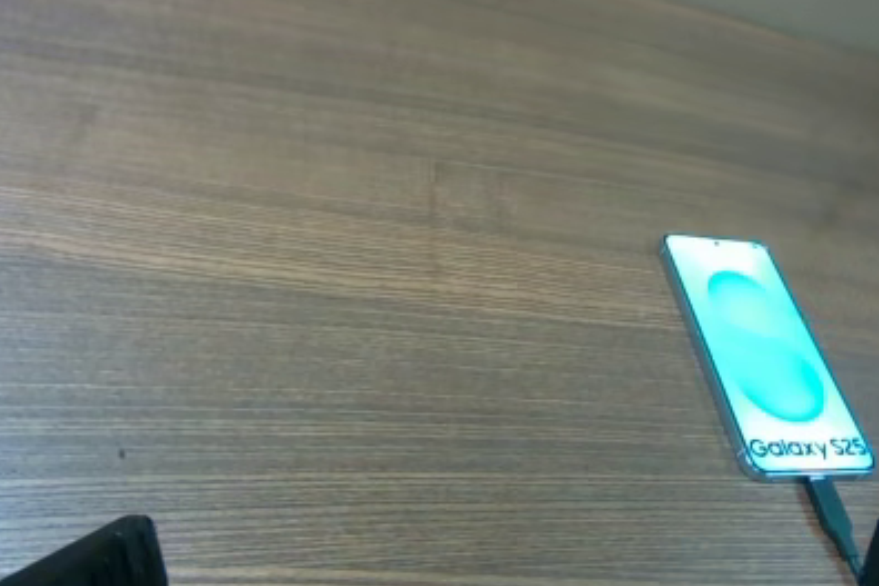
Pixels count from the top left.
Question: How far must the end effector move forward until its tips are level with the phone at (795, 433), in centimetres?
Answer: 19.7

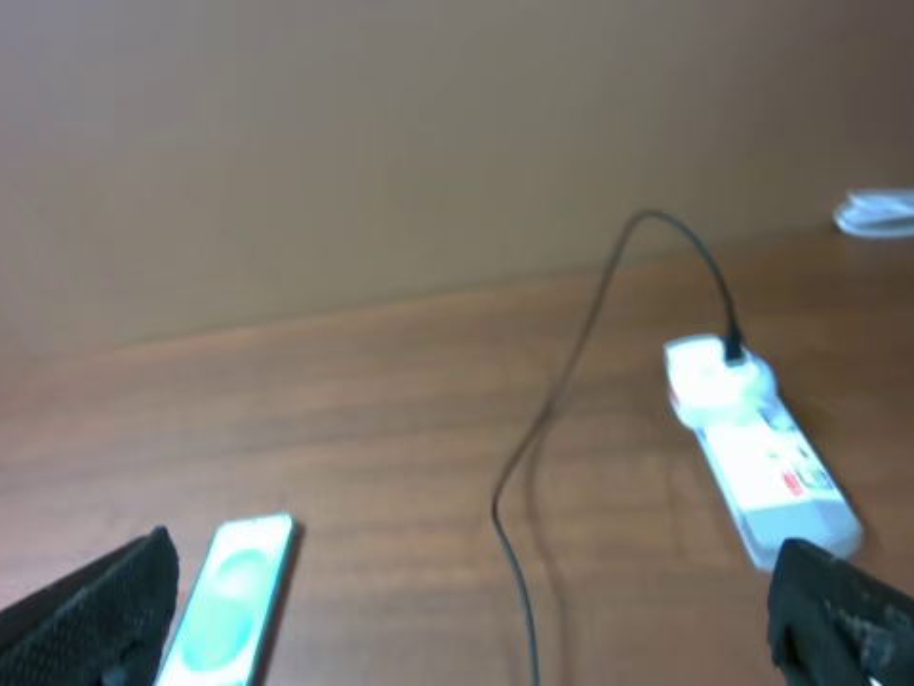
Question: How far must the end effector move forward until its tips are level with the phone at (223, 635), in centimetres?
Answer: 22.1

